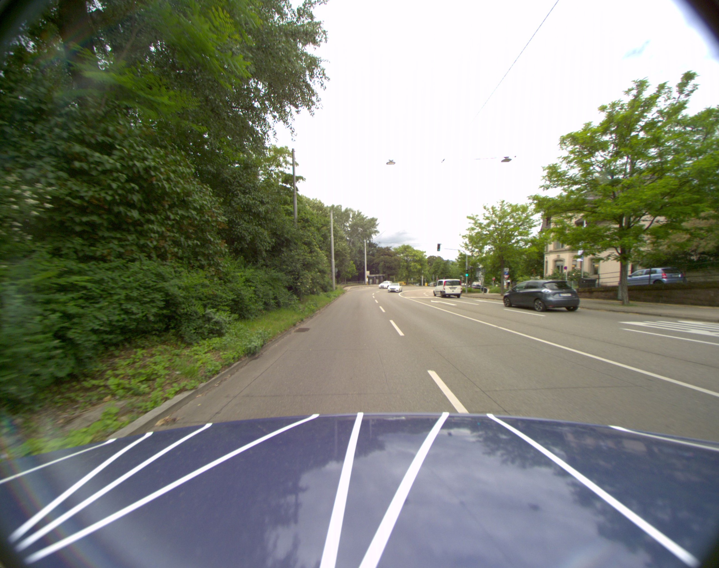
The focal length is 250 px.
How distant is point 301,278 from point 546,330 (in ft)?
34.6

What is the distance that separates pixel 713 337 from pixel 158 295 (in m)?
12.9

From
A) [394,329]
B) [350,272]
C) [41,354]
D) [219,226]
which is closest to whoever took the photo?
[41,354]

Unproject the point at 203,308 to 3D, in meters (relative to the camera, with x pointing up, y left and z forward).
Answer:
(-0.49, 3.59, 5.75)

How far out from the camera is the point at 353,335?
8143mm

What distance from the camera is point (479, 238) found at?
2345 cm

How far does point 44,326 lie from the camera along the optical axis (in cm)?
292

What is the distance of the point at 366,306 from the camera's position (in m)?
17.3

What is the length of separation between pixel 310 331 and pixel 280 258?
17.1 ft

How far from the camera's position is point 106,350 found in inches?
137

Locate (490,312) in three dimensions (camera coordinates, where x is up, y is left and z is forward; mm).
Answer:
(-1327, -6610, 12879)

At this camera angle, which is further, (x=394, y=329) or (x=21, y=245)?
(x=394, y=329)

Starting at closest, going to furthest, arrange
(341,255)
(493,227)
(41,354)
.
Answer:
(41,354) < (493,227) < (341,255)

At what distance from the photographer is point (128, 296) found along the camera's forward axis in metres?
3.84

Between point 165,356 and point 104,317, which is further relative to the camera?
point 165,356

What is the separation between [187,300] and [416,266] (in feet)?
220

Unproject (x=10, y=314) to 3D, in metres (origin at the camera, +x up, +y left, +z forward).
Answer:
(-0.30, 3.83, 2.76)

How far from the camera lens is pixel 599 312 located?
1189 centimetres

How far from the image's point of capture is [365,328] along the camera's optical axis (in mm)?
9412

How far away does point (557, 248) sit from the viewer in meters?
34.6

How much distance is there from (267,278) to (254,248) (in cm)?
140

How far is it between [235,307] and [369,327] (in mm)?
4736

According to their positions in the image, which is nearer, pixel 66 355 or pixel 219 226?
pixel 66 355
